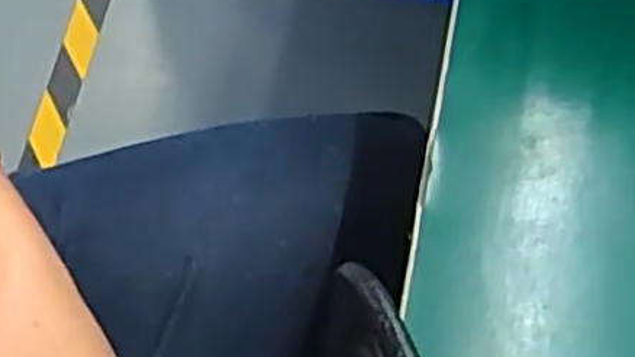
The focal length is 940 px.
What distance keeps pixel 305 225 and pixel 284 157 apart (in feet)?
0.165

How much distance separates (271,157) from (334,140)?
3.8 centimetres

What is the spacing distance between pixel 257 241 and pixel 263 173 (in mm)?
48

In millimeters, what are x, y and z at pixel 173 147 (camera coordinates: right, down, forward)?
(-82, -17, 532)

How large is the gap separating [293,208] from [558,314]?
198 mm

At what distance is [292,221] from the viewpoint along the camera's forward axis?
0.495 m

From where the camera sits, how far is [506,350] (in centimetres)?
32.4

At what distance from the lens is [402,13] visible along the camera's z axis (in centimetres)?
130.0

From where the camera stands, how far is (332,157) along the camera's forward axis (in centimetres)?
52.6

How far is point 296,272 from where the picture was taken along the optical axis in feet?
1.588

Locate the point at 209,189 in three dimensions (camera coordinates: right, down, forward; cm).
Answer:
(-5.8, 0.6, 49.8)

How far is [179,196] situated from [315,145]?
3.37 inches

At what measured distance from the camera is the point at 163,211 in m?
0.494

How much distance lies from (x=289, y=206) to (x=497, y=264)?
0.182 meters

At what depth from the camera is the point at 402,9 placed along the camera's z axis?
1.295 metres

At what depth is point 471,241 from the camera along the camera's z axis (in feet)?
1.120

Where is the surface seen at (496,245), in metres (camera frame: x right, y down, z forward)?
(0.065, 0.025, 0.341)

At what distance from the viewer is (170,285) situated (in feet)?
1.568
